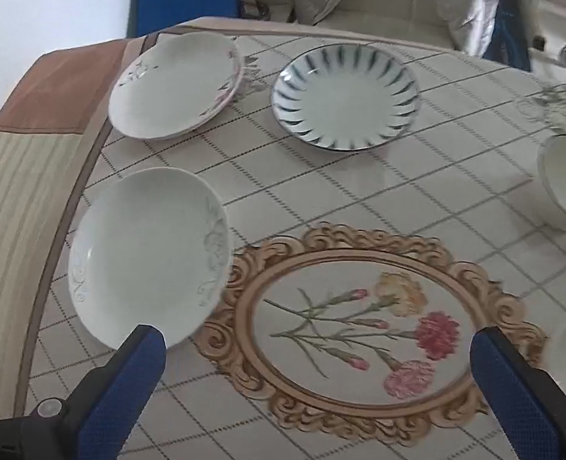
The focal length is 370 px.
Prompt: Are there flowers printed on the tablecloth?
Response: Yes, there are flowers printed on the tablecloth.

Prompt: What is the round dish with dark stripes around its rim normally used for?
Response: It is normally used for serving or eating food.

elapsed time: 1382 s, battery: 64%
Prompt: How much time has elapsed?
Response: 1382 s

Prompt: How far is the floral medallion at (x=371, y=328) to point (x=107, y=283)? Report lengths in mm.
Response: Around 296 mm.

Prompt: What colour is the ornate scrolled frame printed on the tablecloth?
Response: Brown

